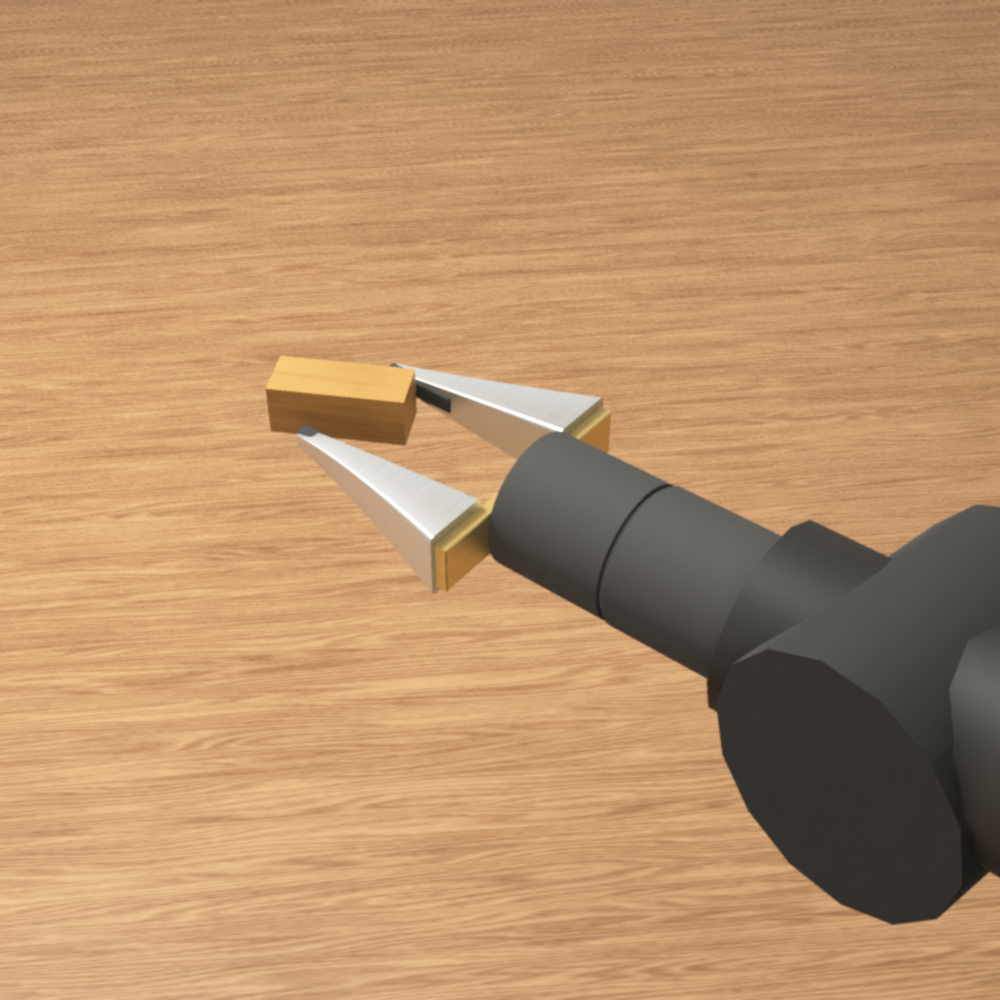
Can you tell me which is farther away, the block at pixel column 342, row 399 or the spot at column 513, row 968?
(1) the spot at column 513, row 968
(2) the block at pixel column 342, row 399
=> 1
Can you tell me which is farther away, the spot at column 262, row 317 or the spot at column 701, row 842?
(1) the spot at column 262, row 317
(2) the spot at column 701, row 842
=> 1
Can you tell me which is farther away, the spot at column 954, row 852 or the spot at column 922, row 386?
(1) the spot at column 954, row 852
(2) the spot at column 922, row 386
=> 2
